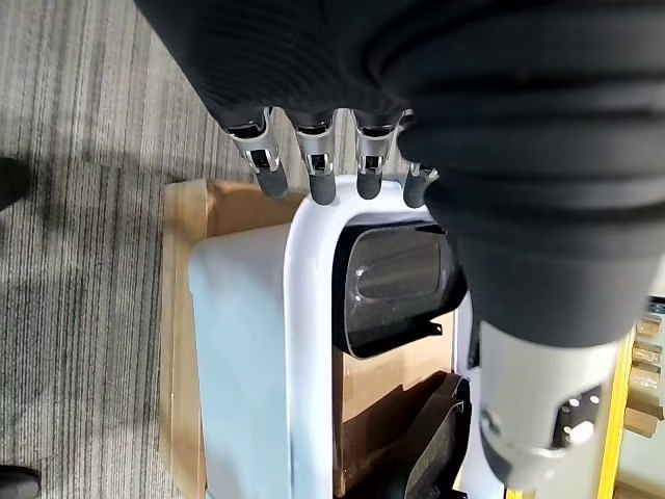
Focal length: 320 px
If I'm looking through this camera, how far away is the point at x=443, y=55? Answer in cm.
About 4.8 cm
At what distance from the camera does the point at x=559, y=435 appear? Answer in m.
About 0.066 m
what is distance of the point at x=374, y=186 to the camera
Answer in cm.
About 16.9 cm
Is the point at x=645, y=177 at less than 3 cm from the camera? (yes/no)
No
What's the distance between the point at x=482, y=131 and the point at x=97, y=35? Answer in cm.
About 63.3 cm
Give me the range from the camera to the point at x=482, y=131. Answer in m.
About 0.050 m
